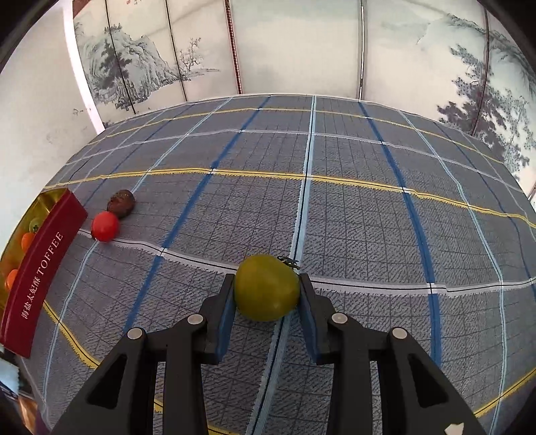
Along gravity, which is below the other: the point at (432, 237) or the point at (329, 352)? point at (432, 237)
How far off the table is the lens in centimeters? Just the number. 12.2
